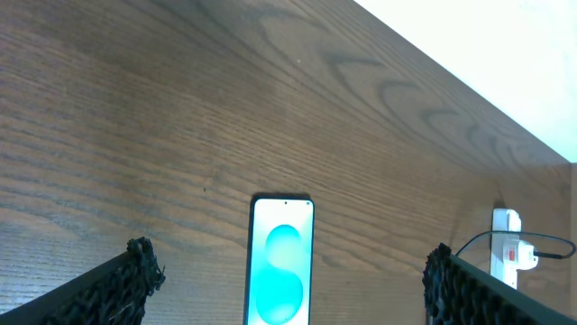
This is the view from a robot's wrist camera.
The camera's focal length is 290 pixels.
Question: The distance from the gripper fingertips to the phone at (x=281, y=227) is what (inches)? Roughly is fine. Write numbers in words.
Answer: Eight inches.

